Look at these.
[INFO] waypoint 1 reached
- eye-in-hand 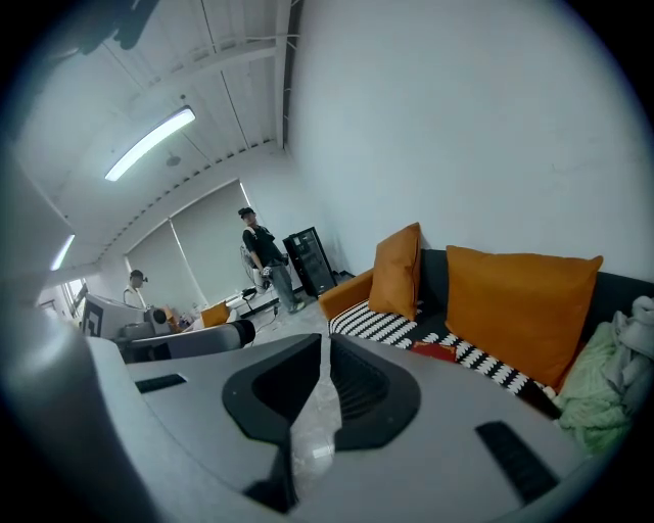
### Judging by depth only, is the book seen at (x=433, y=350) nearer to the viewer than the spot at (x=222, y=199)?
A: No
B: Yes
B: Yes

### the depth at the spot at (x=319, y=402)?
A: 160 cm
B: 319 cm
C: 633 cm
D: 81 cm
D: 81 cm

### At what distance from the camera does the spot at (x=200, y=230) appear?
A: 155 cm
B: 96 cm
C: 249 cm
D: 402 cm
C: 249 cm

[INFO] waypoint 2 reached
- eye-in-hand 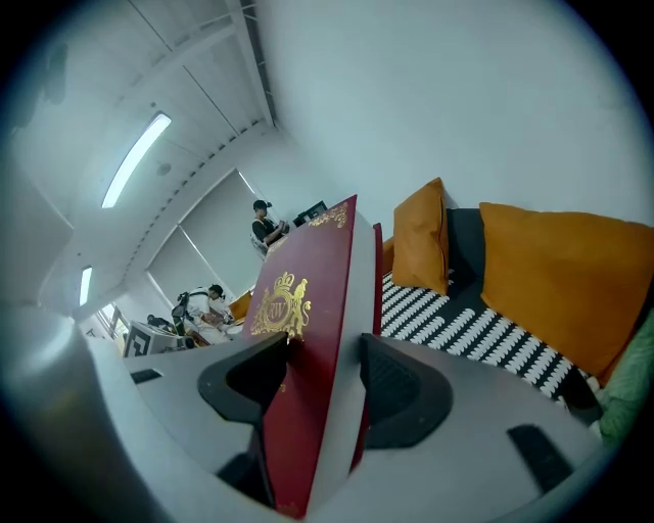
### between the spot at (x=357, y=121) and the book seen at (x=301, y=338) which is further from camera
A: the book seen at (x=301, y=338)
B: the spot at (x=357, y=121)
B: the spot at (x=357, y=121)

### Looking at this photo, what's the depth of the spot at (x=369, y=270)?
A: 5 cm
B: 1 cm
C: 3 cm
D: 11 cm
D: 11 cm

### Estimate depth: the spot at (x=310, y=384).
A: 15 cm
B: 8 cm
B: 8 cm

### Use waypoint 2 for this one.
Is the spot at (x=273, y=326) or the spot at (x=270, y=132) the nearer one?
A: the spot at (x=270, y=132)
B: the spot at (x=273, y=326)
B: the spot at (x=273, y=326)

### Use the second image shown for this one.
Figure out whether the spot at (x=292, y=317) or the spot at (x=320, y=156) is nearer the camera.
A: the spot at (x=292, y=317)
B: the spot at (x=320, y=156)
A: the spot at (x=292, y=317)

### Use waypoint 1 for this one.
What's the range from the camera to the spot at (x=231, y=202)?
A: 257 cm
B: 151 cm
A: 257 cm

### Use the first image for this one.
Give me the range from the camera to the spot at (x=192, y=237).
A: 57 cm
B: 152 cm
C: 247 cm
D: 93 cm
C: 247 cm

